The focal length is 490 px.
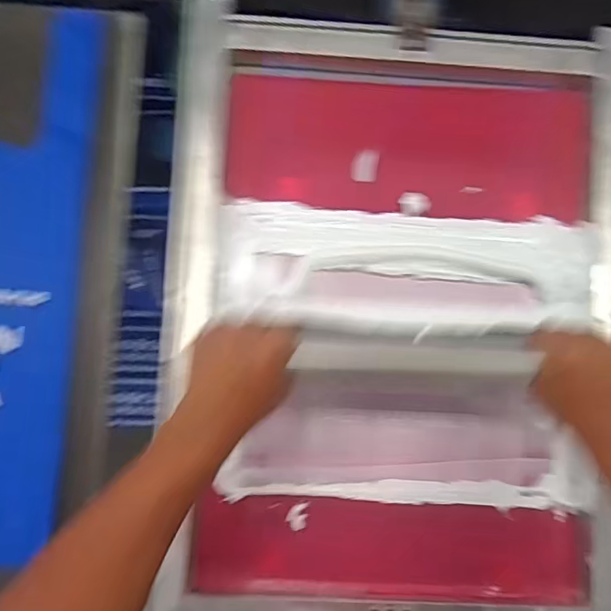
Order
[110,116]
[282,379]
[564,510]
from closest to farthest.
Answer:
[282,379], [564,510], [110,116]

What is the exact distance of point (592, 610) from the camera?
1.391 ft

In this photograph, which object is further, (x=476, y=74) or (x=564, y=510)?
(x=476, y=74)

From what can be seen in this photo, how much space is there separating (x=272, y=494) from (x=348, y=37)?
1.638 ft

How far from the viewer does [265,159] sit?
0.56 meters

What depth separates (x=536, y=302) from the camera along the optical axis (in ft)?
1.66

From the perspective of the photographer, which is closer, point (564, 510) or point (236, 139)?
point (564, 510)

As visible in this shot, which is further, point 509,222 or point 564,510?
point 509,222

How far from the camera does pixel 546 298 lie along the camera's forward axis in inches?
19.80

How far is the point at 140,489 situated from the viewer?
331 mm

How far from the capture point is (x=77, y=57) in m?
0.61

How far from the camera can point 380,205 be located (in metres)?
0.56

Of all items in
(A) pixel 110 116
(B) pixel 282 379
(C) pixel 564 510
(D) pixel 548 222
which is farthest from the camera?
(A) pixel 110 116

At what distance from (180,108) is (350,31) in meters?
0.20

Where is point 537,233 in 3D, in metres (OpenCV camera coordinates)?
(0.256, -0.078, 0.522)

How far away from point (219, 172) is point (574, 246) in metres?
0.39

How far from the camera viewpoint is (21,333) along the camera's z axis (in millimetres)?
571

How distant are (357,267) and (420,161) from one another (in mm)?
140

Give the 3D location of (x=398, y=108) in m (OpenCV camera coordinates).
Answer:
(0.107, -0.211, 0.561)

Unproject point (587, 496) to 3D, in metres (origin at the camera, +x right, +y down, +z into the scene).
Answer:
(0.295, 0.198, 0.453)

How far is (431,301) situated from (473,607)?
1.049 feet

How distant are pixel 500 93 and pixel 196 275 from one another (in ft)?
1.28

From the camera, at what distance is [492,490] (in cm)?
47.7
